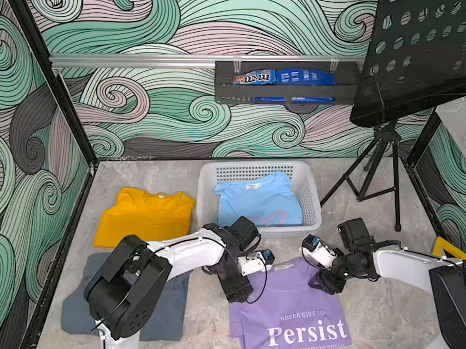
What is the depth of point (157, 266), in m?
0.495
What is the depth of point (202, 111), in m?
1.138
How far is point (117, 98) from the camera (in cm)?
108.6
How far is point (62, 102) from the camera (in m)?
1.057
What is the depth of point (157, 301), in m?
0.516
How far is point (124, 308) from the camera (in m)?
0.486
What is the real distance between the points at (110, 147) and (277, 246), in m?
0.708
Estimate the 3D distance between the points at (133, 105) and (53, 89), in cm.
23.1
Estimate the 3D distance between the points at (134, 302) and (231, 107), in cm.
78.4
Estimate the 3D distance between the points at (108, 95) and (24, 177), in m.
0.359
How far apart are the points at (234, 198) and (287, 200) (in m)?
0.172
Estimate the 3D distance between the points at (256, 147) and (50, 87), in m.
0.687
